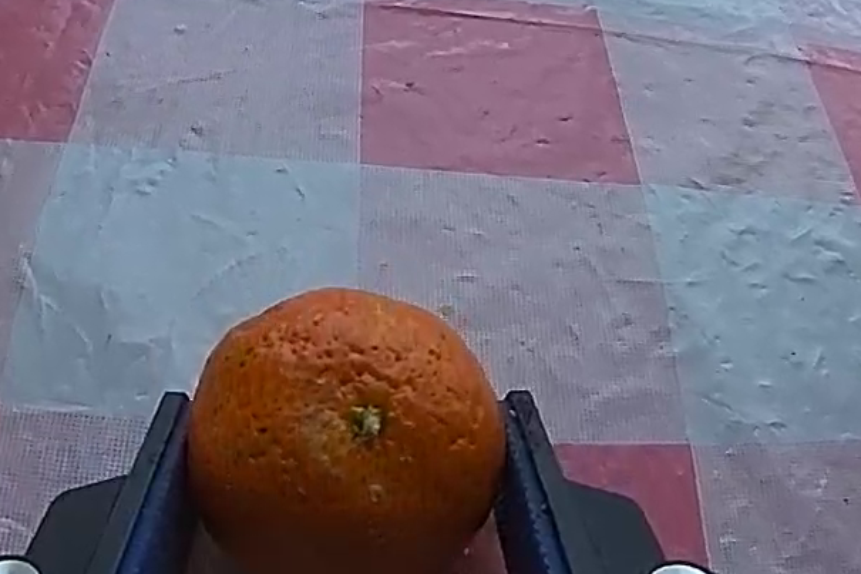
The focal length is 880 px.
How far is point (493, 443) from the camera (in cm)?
10.4
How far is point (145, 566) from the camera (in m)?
0.082
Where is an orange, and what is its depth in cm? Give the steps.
Position in the image: (345, 418)
Endpoints: (190, 407), (494, 483)
Apparent size = √((494 − 190)² + (483 − 407)²) = 313 px
True size ≈ 3.8 cm
Depth = focal length × true size ÷ apparent size = 880 × 3.8 ÷ 313 = 10.7 cm
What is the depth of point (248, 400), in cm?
10.1
